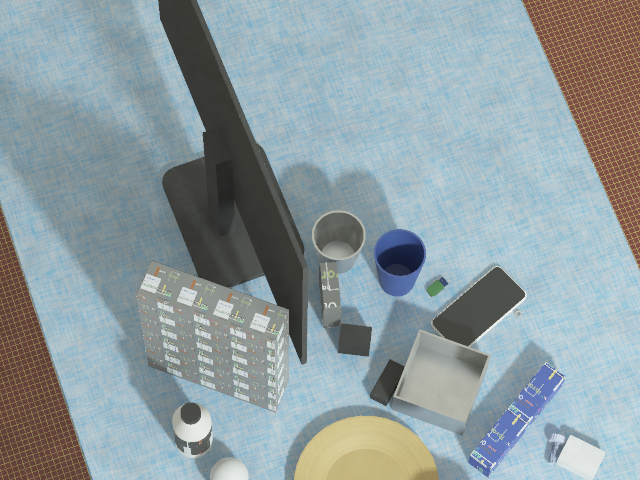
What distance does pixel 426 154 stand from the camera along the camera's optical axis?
375.4cm

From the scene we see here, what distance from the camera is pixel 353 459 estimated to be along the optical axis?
3556 mm

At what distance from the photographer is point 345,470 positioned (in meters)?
3.55

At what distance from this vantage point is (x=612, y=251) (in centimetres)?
369.4

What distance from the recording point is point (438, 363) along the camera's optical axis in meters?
3.62

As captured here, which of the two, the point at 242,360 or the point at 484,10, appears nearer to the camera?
the point at 242,360

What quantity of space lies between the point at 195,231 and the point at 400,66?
1.429ft

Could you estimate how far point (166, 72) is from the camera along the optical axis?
3803 mm

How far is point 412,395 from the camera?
3.60 meters

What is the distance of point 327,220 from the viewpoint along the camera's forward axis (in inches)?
142.97

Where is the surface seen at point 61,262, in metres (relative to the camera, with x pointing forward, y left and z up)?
(3.676, 0.400, -0.035)

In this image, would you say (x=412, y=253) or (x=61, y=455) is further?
(x=61, y=455)

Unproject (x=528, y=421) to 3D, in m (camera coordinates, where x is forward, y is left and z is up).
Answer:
(3.540, -0.311, -0.270)

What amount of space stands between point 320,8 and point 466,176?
14.78 inches

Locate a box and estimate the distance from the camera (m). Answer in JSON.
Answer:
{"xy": [214, 336], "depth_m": 3.371}

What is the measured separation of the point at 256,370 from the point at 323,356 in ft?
0.68

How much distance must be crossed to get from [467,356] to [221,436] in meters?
0.39

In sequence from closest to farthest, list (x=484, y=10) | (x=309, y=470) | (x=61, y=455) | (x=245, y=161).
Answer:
(x=245, y=161)
(x=309, y=470)
(x=484, y=10)
(x=61, y=455)
